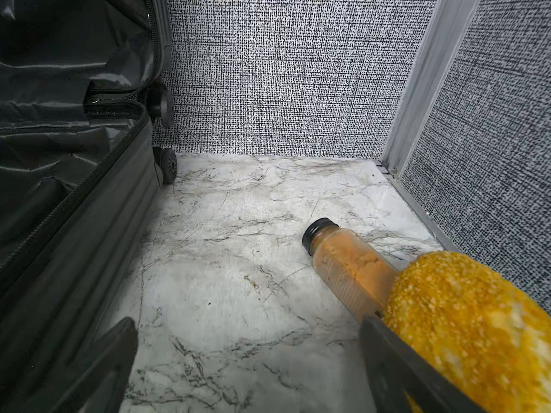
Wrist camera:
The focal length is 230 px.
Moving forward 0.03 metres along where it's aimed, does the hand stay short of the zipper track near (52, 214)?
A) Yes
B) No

A

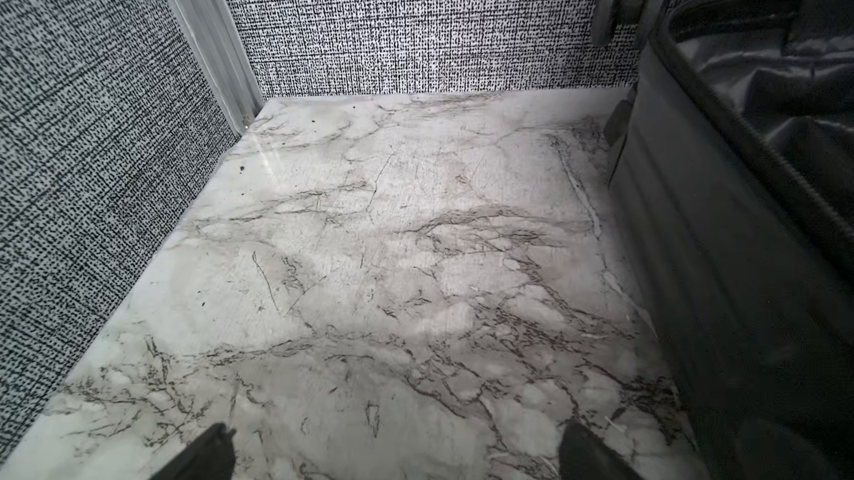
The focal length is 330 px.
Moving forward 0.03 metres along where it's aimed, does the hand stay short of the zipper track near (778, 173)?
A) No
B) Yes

B

